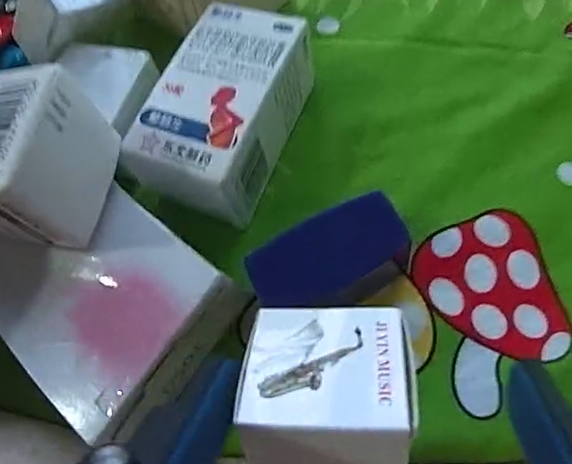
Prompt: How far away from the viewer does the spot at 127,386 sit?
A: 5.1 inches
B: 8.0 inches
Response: A: 5.1 inches

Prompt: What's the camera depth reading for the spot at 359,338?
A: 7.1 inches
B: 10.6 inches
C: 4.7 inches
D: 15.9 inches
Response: C: 4.7 inches

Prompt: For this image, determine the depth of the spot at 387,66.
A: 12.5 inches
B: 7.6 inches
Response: B: 7.6 inches

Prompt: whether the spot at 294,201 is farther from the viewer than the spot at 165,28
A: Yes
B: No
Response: B: No

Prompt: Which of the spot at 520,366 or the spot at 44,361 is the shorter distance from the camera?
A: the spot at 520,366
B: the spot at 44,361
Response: A: the spot at 520,366

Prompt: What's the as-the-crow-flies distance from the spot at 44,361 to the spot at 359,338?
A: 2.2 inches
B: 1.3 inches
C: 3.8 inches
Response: C: 3.8 inches

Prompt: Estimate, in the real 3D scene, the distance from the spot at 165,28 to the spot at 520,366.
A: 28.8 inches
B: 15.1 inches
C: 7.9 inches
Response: C: 7.9 inches

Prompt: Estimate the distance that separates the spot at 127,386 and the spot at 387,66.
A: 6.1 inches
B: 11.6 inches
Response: A: 6.1 inches

